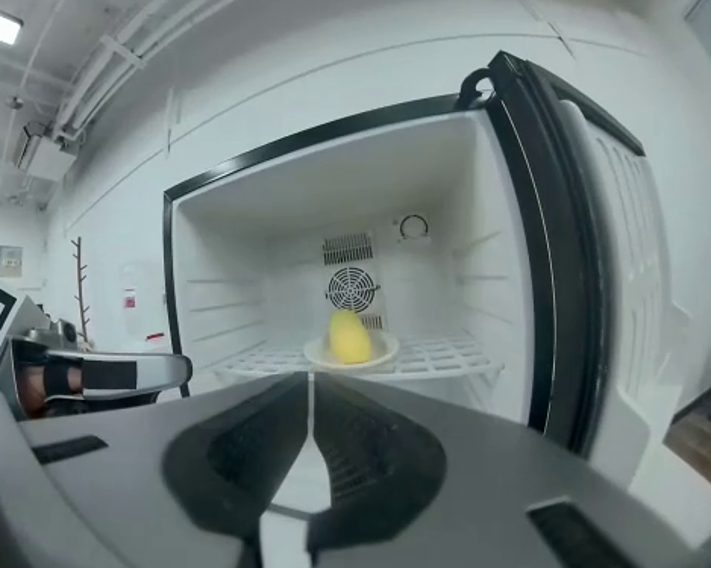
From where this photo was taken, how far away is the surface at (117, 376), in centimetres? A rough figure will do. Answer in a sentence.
The range from the camera to the surface at (117, 376) is 9 cm.
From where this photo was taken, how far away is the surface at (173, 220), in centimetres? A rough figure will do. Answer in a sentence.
The range from the camera to the surface at (173, 220) is 24 cm.
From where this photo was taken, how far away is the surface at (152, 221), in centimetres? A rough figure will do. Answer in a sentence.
The range from the camera to the surface at (152, 221) is 107 cm.
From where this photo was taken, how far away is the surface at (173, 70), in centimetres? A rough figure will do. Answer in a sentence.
The range from the camera to the surface at (173, 70) is 99 cm.
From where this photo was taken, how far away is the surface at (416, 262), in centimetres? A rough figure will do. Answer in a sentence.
The range from the camera to the surface at (416, 262) is 39 cm.
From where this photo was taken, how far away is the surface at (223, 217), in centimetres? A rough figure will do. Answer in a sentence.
The range from the camera to the surface at (223, 217) is 30 cm.
